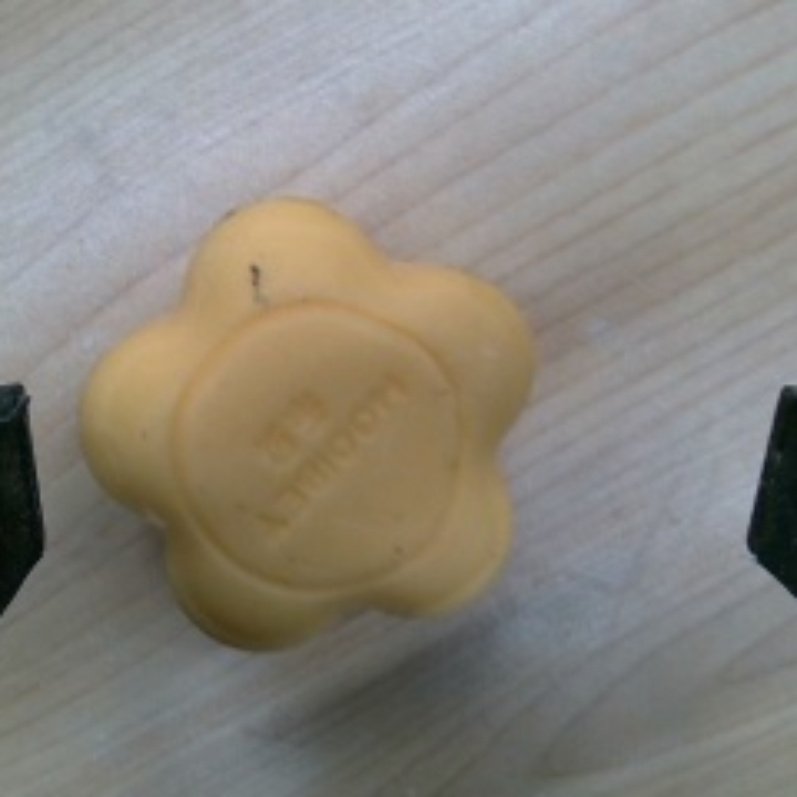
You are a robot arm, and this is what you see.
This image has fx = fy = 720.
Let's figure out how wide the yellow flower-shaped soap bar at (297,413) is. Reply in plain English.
It measures about 0.056m.
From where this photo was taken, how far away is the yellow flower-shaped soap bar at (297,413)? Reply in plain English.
The camera is 0.090m from the yellow flower-shaped soap bar at (297,413).
